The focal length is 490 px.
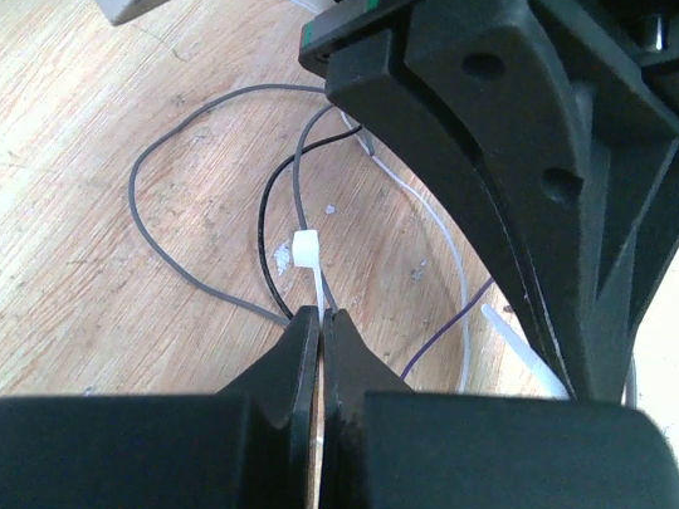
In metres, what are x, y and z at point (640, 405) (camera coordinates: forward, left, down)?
(0.195, -0.118, 0.059)

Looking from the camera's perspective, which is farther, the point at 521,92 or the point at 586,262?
the point at 586,262

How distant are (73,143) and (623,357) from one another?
29.1cm

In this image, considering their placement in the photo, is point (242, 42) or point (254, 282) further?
point (242, 42)

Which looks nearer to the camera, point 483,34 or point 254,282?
point 483,34

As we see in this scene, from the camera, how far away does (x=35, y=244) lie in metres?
0.247

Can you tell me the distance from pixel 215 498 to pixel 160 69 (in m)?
0.329

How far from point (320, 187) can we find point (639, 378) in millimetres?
166

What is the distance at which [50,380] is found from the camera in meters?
0.210

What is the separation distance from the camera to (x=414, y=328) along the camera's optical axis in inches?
8.48

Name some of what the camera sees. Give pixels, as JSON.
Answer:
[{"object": "zip tie", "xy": [308, 249]}, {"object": "wires", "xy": [133, 199]}]

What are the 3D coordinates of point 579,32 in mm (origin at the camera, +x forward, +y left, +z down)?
(87, -42, -39)

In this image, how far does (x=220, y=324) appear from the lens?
0.724ft

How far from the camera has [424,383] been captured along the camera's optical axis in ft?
0.665

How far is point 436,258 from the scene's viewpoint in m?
0.233

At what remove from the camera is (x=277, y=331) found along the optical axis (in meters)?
0.218

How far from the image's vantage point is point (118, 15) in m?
0.081

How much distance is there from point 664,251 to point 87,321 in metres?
0.227
